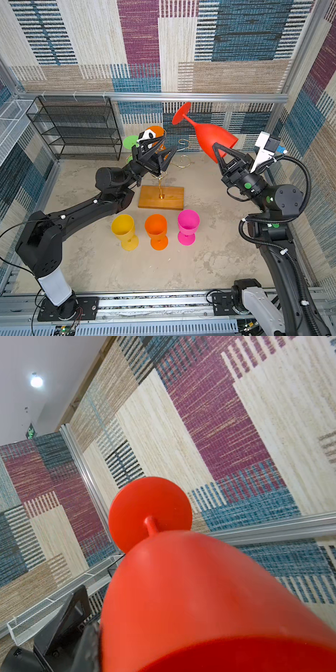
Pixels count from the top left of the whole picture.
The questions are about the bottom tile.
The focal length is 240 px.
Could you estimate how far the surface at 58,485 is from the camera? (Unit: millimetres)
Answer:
Maybe 889 millimetres.
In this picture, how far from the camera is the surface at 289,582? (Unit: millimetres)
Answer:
The depth is 657 millimetres.
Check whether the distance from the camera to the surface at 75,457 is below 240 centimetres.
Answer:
Yes
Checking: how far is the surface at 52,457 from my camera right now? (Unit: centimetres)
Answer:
It's about 89.6 centimetres away.
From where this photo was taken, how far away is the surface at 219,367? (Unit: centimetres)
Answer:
About 53.7 centimetres from the camera.
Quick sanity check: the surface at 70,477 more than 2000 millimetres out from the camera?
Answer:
No
